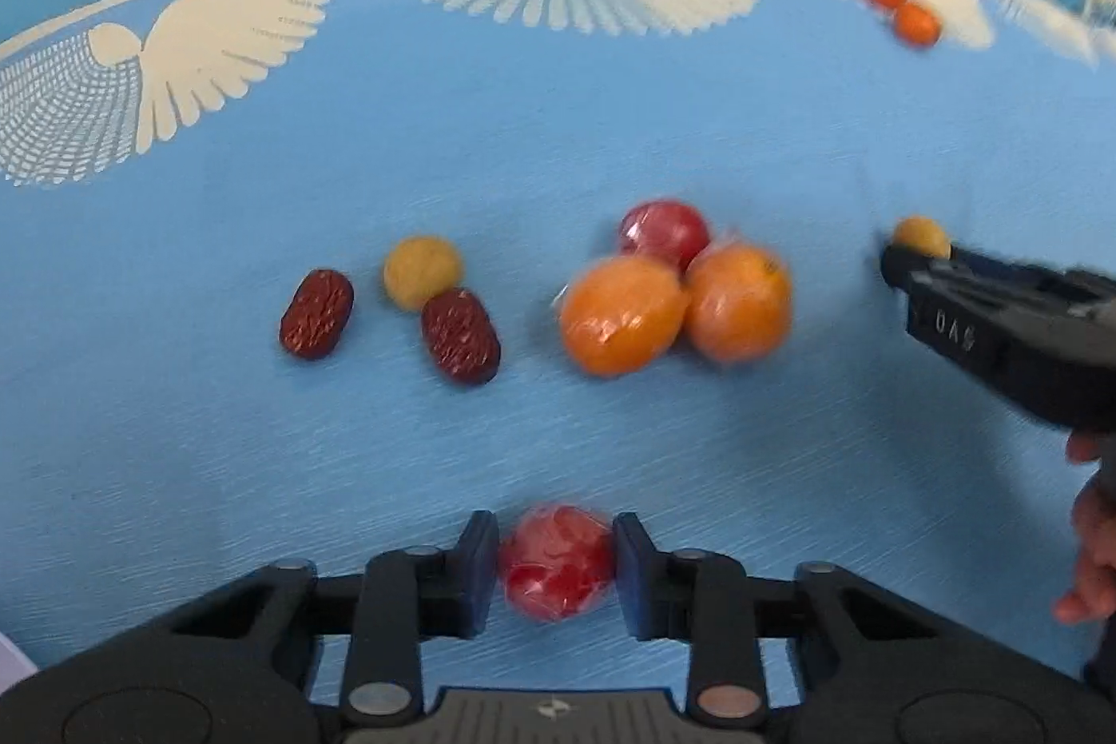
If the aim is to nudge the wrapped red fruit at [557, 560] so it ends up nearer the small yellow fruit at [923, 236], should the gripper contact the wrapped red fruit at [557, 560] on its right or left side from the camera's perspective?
left
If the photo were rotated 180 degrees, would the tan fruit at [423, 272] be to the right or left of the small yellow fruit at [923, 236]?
right
